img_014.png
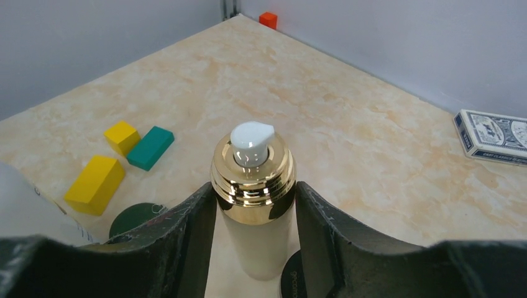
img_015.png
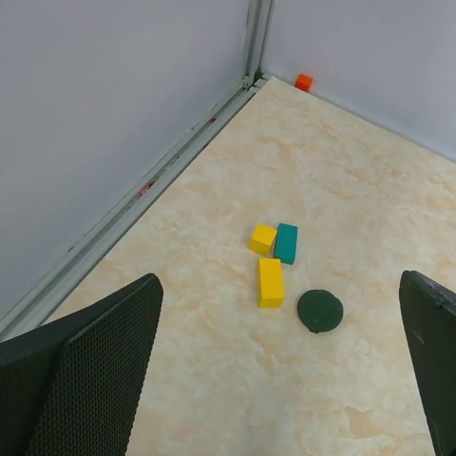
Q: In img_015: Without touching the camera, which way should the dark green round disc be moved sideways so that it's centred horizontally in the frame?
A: left
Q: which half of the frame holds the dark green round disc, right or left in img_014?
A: left
